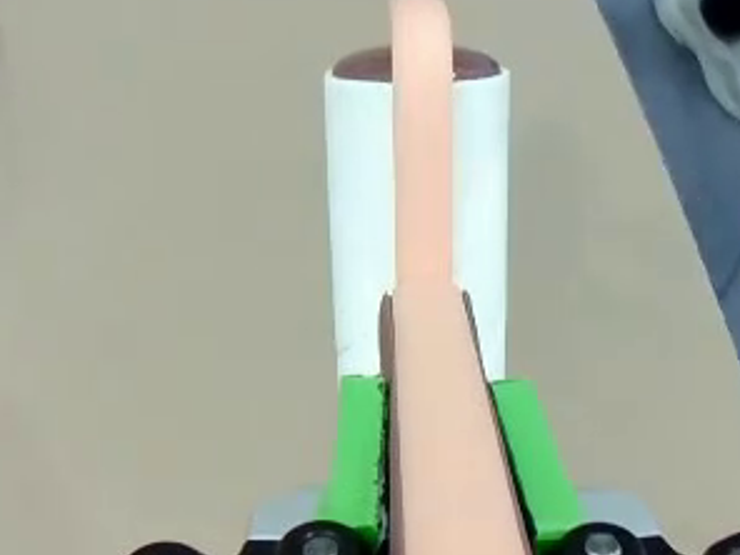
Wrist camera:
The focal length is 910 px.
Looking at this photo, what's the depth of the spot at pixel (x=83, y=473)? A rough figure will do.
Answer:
Roughly 45 cm from the viewpoint.
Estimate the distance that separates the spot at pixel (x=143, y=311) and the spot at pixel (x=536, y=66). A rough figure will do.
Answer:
roughly 26 cm
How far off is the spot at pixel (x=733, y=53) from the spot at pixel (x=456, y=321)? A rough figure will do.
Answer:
The distance is about 152 cm.
